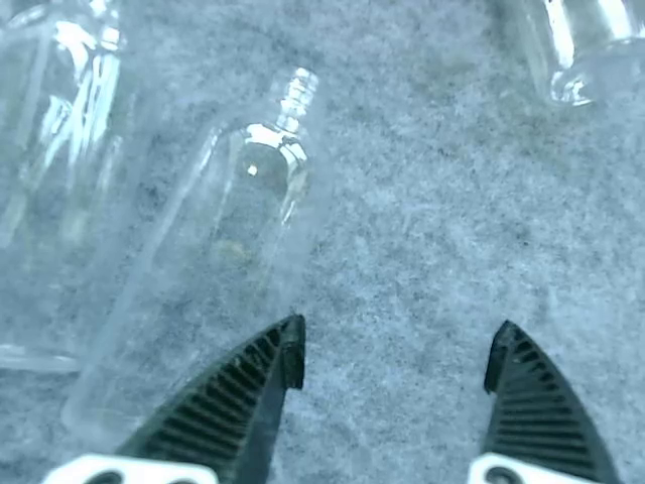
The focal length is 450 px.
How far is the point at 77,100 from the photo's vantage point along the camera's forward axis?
0.487 feet

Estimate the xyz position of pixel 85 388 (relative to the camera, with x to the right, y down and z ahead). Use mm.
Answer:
(-72, 43, 133)

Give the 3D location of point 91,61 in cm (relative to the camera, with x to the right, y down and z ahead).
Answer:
(-8.1, -6.0, 15.2)

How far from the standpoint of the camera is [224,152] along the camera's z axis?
0.153 m

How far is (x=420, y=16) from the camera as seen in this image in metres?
0.178

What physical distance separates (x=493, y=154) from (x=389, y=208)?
0.153 ft

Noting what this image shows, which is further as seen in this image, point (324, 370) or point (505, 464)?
point (324, 370)

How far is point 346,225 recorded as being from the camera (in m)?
0.155

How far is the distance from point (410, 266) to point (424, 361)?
3.2 centimetres

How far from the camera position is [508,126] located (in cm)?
17.4

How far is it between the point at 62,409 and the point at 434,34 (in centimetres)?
18.0

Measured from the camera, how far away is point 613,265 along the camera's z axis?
170mm

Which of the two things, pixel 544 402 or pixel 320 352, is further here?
pixel 320 352

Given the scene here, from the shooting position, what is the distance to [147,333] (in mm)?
139

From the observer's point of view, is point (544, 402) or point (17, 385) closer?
point (544, 402)

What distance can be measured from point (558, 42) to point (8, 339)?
0.713ft

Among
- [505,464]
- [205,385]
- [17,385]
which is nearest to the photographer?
[505,464]

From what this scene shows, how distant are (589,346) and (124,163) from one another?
170 mm

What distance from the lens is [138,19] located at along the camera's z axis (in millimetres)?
158

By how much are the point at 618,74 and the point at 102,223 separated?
0.660 feet

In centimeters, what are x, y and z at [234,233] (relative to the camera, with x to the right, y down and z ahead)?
(-3.3, -0.3, 14.8)

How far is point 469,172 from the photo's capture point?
168 millimetres

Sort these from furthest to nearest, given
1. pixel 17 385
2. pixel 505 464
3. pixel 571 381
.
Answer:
pixel 571 381, pixel 17 385, pixel 505 464
